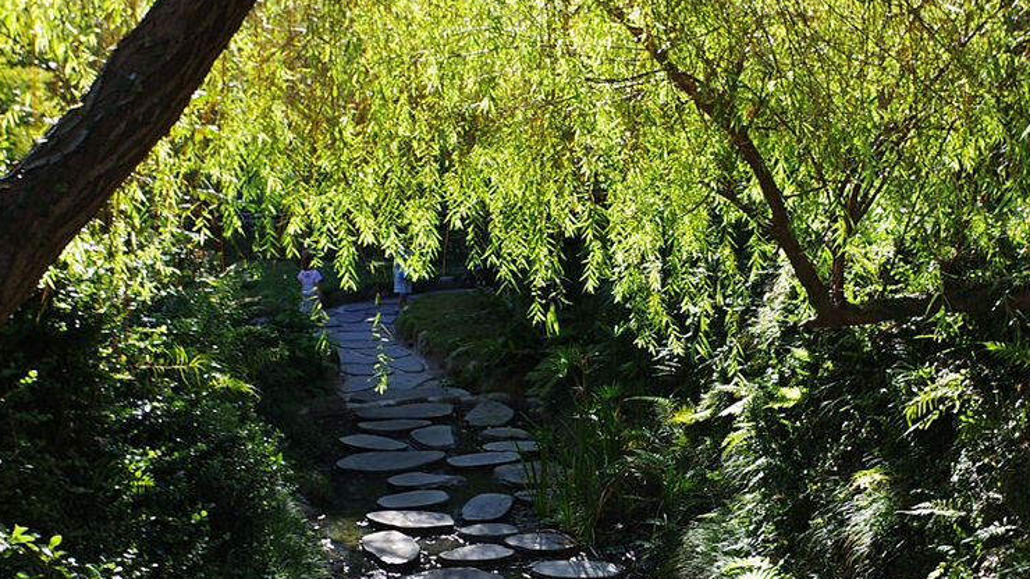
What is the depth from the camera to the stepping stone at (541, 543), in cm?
723.8
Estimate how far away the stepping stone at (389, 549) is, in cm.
707.0
